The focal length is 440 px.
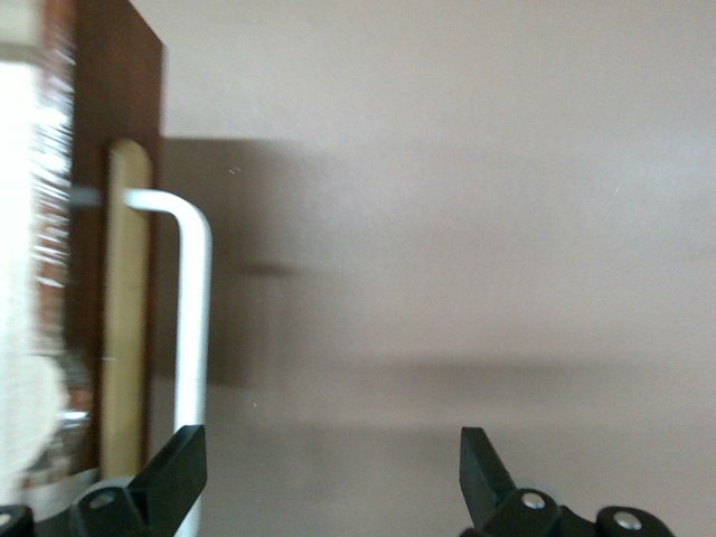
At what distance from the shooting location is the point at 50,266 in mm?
157

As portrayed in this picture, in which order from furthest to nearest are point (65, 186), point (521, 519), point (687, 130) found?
point (687, 130) > point (65, 186) > point (521, 519)

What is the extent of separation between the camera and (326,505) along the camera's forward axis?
1.068 ft

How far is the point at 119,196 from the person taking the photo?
7.28 inches

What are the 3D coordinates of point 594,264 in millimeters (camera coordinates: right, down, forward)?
(169, -6, 313)

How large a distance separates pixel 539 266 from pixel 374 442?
0.18 metres

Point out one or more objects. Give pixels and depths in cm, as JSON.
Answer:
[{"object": "handle bar", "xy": [192, 324], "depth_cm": 18.9}]

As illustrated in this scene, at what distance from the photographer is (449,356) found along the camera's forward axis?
31.9 cm

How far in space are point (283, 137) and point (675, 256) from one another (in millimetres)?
297

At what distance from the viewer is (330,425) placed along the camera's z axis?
1.060ft

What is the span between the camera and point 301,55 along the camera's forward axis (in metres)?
0.31

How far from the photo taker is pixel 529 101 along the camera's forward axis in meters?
0.31

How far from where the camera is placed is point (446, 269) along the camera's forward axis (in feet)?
1.04

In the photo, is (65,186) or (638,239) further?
(638,239)

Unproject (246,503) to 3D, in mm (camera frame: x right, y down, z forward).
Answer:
(-87, 175, 327)

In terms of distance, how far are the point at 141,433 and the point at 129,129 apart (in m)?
0.14

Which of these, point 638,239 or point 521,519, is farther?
point 638,239

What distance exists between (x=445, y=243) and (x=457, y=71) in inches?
4.90
